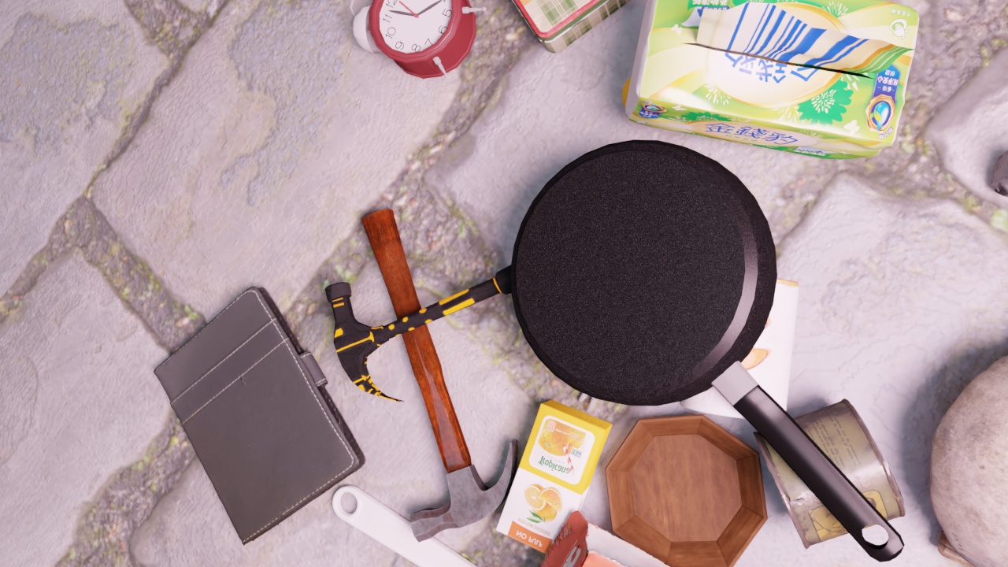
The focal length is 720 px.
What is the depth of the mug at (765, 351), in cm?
56.6
